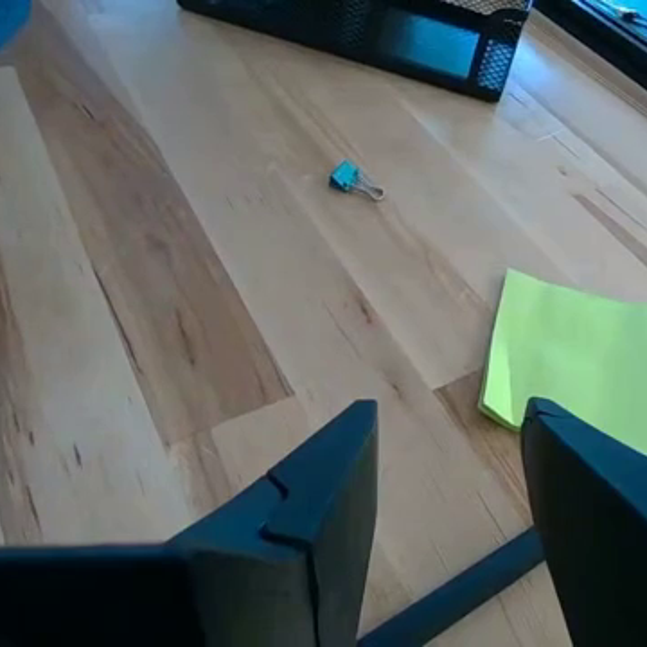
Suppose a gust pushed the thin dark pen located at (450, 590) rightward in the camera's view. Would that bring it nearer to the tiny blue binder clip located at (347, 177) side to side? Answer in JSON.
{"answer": "no"}

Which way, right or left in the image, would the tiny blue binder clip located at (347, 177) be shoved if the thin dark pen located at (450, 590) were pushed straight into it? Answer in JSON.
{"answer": "left"}

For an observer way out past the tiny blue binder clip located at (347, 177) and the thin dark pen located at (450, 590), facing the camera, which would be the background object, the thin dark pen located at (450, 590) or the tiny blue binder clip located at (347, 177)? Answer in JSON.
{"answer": "the thin dark pen"}

